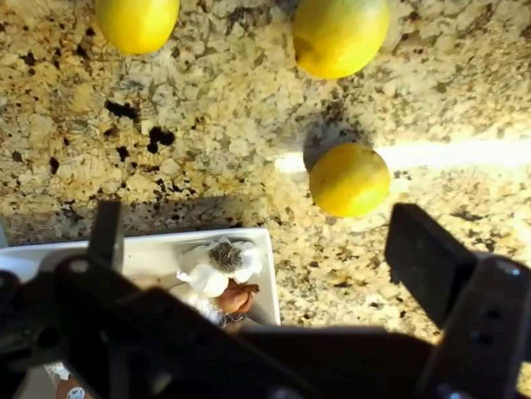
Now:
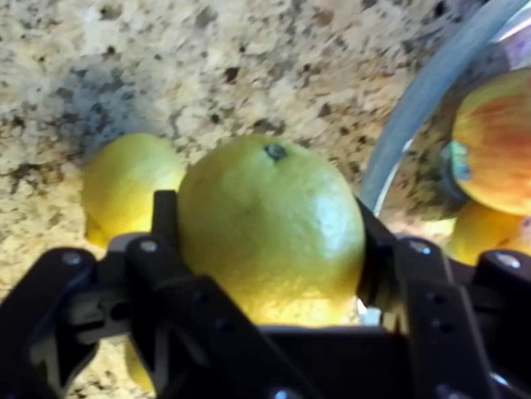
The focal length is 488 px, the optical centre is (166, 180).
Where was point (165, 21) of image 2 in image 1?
out of view
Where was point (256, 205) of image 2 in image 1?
out of view
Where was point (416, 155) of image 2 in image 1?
out of view
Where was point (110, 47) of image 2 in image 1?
out of view
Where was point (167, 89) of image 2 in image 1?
out of view
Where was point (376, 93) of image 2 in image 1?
out of view
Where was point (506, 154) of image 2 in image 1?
out of view
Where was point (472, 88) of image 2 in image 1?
out of view
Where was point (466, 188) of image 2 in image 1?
out of view
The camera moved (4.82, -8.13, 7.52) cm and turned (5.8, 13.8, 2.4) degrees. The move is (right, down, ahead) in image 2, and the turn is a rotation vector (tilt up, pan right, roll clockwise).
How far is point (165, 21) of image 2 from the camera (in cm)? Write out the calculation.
Match in image 1: out of view, so can't triangulate
Depth by eye ≈ 27.4 cm
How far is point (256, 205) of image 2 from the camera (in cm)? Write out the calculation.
Match in image 1: out of view, so can't triangulate
Depth by eye ≈ 12.7 cm
